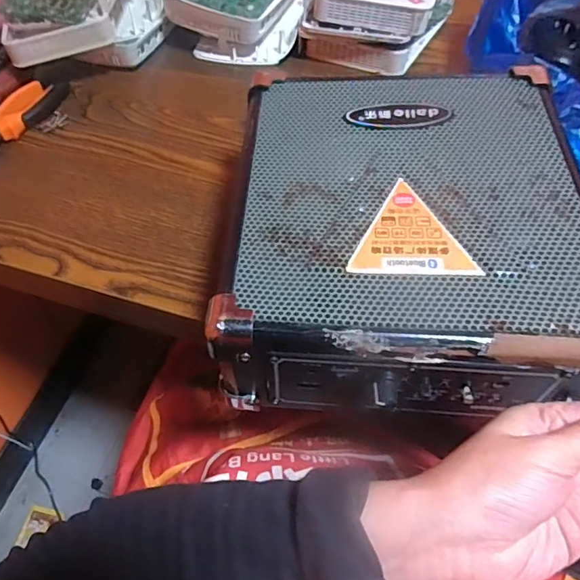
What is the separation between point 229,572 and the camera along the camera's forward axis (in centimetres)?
22.5

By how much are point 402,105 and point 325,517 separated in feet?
0.912

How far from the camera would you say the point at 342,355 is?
0.838 feet

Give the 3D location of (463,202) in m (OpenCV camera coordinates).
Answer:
(0.101, -0.051, 0.307)

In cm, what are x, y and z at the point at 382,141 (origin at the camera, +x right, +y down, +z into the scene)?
(5.9, -9.8, 34.1)

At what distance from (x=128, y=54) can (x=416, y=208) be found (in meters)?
0.414

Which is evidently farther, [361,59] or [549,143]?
[361,59]

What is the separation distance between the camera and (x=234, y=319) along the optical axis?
0.816 ft

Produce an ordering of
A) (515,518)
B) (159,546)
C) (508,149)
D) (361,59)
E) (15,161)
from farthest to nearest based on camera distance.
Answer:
(361,59) > (15,161) > (508,149) > (159,546) > (515,518)

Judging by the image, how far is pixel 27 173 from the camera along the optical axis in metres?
0.455

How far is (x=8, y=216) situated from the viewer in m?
0.427

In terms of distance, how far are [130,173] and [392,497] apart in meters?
0.368

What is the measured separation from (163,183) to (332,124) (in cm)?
17.7

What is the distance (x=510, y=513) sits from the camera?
0.207 meters

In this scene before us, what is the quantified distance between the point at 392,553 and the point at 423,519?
0.072 feet

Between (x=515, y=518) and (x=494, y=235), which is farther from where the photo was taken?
(x=494, y=235)

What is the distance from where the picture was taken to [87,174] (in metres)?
0.454

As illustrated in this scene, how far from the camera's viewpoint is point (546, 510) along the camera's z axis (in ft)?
0.685

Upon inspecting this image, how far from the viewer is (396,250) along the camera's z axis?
284 millimetres

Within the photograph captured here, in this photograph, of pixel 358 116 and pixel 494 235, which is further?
pixel 358 116

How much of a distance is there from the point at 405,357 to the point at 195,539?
0.464 ft

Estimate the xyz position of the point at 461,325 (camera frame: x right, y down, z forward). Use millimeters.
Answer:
(83, 18, 252)

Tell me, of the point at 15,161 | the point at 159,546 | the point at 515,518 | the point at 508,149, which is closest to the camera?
the point at 515,518
